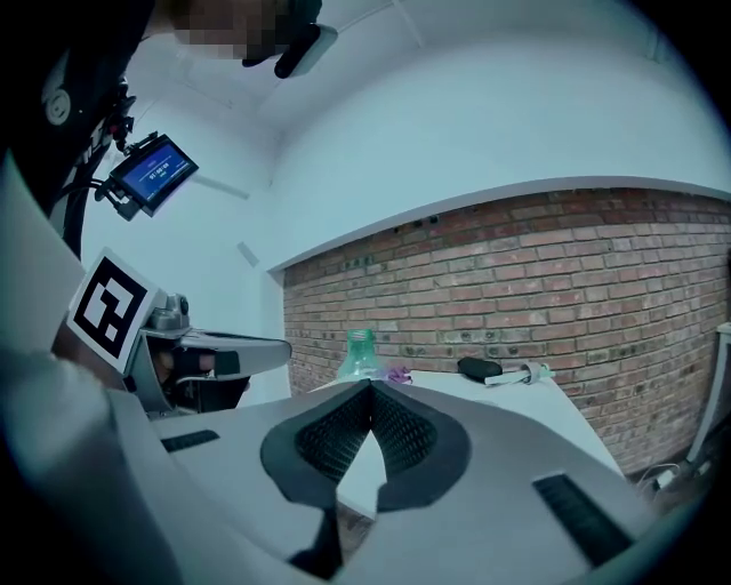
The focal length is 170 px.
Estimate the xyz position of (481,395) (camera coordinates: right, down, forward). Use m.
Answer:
(0.331, 0.298, 0.416)

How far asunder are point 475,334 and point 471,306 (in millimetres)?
109

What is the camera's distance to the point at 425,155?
1.979ft

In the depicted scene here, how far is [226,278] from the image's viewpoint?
43.93 inches

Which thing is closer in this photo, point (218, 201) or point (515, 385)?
point (515, 385)

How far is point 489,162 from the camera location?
466 mm

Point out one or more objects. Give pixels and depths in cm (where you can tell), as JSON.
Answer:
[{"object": "container", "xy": [361, 357], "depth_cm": 38.2}, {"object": "brick wall", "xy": [549, 285]}]

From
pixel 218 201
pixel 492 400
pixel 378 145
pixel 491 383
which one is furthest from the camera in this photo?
pixel 218 201

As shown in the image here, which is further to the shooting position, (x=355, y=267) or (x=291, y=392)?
(x=291, y=392)

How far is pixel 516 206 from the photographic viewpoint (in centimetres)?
52.5

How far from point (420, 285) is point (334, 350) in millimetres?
638

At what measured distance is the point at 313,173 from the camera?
102.2cm

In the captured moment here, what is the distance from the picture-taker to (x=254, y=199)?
1282 millimetres

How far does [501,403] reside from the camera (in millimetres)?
349

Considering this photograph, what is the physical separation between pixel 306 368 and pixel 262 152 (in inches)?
82.04

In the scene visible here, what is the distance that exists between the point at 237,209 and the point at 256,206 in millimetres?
189

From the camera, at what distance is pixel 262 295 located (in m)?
1.250

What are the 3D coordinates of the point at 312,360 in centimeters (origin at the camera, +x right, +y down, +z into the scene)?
(-39.4, 45.0, 111.6)
